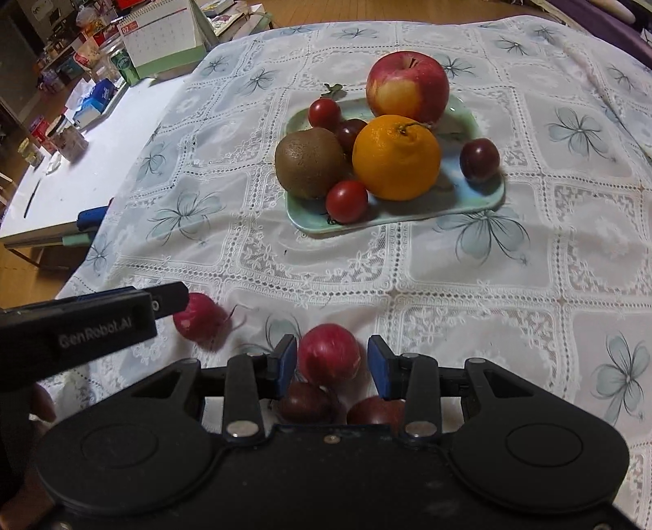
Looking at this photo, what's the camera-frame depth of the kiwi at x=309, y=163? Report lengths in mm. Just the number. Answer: 224
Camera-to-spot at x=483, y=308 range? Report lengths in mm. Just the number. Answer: 193
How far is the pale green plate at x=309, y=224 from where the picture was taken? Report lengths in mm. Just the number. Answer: 243
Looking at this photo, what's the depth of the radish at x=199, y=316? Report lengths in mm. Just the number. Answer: 195
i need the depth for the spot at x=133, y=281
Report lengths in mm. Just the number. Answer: 242
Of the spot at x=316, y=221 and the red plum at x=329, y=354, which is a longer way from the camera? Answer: spot at x=316, y=221
